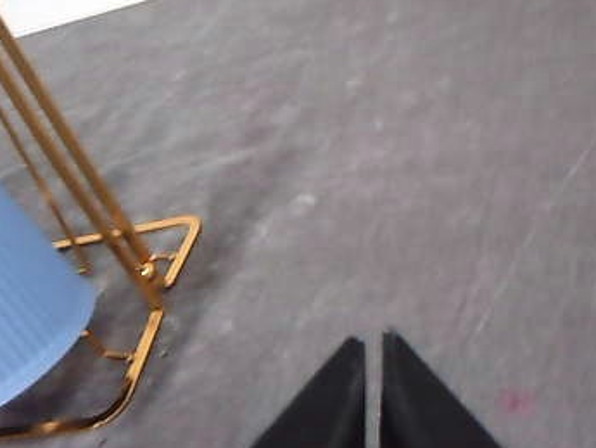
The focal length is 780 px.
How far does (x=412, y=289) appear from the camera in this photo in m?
0.311

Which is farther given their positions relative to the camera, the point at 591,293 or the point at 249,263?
the point at 249,263

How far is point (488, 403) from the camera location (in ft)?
0.837

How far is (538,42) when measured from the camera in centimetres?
42.4

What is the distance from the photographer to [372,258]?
335 mm

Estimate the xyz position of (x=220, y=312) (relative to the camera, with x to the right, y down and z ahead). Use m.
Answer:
(-0.034, 0.038, 0.348)

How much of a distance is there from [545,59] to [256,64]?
0.217 m

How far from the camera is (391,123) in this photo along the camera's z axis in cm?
41.5

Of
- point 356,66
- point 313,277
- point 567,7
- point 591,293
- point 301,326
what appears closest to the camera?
point 591,293

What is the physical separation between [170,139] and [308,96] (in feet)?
0.311

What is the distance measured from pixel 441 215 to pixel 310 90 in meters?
0.174

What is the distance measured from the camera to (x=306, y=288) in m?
0.338

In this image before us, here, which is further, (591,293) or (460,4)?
(460,4)

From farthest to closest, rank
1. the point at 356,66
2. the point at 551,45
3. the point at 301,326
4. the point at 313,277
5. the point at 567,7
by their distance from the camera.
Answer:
the point at 356,66 → the point at 567,7 → the point at 551,45 → the point at 313,277 → the point at 301,326

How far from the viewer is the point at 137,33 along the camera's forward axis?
0.701m

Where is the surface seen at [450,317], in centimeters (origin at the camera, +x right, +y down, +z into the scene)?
(5.7, 3.5, 29.1)

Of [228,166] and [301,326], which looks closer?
[301,326]

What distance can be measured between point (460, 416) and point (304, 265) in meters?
0.257

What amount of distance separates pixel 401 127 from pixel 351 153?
0.030 metres

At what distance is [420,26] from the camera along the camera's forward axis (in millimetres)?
498

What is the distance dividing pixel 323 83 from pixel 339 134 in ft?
0.221

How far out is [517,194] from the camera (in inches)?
12.98

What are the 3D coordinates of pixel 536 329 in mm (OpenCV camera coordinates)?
(84, 37, 270)
